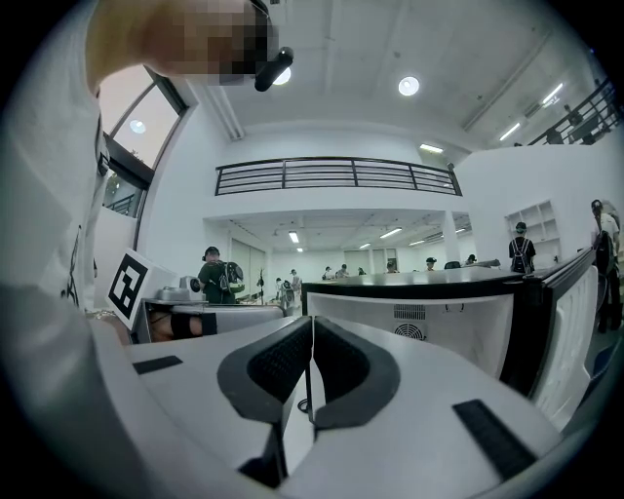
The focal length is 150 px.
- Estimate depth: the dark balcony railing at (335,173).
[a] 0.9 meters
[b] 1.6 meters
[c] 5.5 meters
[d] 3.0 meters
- d
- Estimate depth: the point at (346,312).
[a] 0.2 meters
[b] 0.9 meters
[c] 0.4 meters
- c
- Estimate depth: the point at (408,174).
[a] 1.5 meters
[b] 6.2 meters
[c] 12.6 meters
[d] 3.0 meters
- d
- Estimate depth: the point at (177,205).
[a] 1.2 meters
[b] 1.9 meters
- b
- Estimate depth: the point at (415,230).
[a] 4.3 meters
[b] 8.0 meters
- a
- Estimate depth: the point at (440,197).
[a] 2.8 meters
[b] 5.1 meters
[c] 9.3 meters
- a
